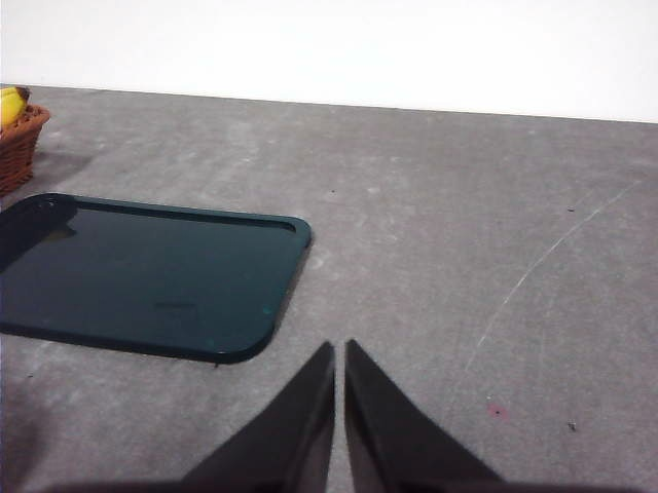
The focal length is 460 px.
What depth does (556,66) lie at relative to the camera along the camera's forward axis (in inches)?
24.70

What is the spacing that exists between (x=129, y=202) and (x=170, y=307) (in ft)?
0.54

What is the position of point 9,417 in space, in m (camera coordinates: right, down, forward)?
(-0.170, 0.089, 0.239)

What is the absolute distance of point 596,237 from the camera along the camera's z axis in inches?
15.60

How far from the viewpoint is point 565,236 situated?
0.40 metres

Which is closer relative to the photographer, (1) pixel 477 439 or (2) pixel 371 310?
(1) pixel 477 439

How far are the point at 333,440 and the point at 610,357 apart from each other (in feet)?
0.58

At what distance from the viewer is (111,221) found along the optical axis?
401 mm

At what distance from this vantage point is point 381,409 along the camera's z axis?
3.38 inches

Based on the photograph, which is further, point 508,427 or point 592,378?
point 592,378

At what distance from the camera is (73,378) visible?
0.26 m

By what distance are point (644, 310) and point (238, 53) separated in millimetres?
607

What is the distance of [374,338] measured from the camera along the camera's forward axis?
0.955 ft

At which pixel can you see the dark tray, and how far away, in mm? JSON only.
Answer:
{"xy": [145, 271], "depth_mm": 341}

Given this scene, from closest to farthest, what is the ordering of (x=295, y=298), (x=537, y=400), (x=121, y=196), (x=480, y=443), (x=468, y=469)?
1. (x=468, y=469)
2. (x=480, y=443)
3. (x=537, y=400)
4. (x=295, y=298)
5. (x=121, y=196)

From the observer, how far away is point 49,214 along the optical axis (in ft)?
1.34

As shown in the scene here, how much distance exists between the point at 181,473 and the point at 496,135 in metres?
0.54

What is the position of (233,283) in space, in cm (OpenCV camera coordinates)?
(-7.3, 2.8, 32.9)
